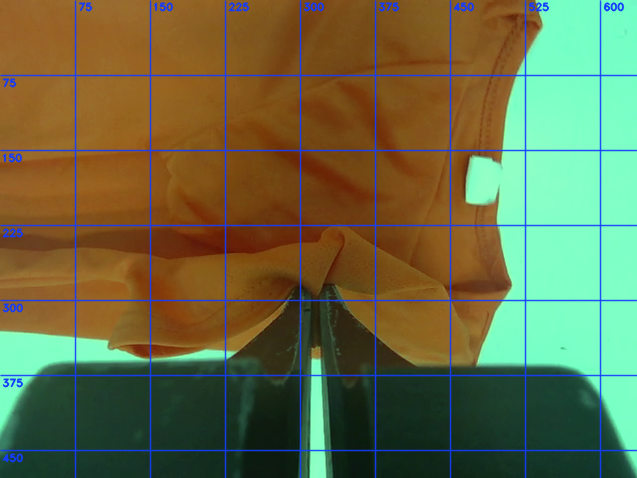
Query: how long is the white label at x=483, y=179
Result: Approximately 28 millimeters
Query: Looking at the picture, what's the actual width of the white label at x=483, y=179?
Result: Approximately 20 millimeters
